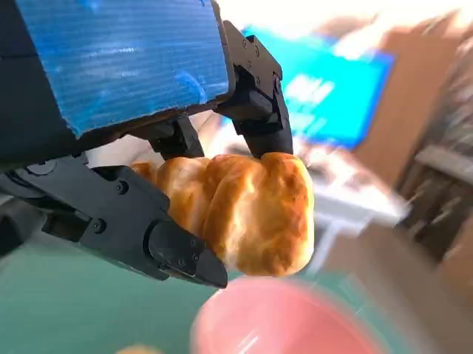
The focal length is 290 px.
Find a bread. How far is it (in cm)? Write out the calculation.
Location: (248, 206)
Endpoints: (221, 155), (226, 265)
Size in pixels = sqrt((226 - 221)^2 + (265 - 155)^2) = 110 px
Actual size ≈ 5.2 cm
Depth = focal length * actual size / size in pixels = 290 * 5.2 / 110 = 13.7 cm
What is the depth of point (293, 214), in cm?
12.6
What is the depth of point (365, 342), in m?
0.314
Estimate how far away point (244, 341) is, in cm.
34.7
